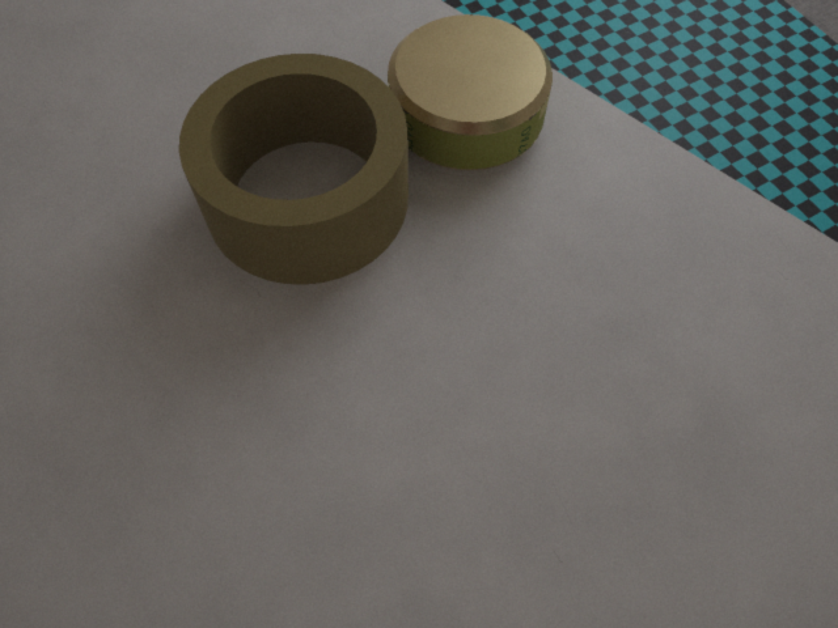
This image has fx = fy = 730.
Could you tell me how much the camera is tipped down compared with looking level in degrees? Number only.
61

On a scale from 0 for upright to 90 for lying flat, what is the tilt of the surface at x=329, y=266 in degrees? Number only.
0

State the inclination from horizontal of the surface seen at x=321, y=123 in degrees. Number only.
90

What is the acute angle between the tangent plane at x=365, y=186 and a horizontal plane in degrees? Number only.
0

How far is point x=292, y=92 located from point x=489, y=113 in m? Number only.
0.098

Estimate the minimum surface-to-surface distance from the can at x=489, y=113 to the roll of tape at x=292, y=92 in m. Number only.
0.007

